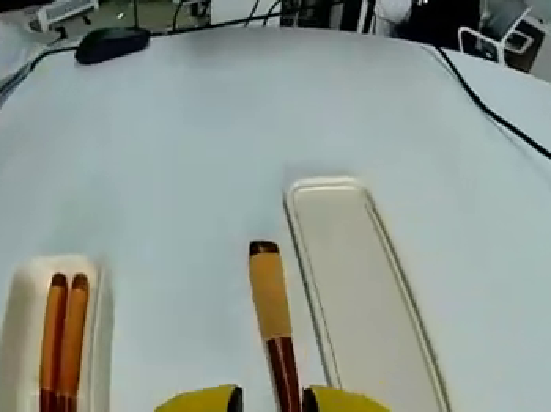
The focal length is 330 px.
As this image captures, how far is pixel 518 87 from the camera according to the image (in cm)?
44.0

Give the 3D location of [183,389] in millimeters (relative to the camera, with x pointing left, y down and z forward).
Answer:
(40, 79, 124)

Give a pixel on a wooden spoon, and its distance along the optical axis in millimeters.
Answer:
(273,334), 141 millimeters

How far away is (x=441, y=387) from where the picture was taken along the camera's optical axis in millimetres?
127

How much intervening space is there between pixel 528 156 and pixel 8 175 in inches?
19.52

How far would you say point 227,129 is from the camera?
0.250 metres

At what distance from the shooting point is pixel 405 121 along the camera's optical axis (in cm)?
28.4

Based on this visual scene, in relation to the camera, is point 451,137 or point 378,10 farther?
point 378,10

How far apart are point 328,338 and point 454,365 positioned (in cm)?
6.9

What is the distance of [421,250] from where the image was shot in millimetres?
185

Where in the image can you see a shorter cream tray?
[11, 404]

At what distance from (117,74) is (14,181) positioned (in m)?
0.173

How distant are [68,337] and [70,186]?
11.6 cm

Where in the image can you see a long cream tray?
(366,302)

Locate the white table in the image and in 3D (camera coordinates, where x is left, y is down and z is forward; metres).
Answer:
(169, 161), at (0.073, -0.032, 0.221)

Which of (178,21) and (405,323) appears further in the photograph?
(178,21)

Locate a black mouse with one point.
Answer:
[109, 47]

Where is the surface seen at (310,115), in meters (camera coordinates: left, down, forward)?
(-0.030, -0.077, 0.272)

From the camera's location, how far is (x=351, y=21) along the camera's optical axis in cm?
56.7

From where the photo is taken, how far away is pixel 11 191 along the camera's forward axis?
0.638 feet

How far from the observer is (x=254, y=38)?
39.8 cm

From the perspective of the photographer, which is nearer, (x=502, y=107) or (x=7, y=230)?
(x=7, y=230)
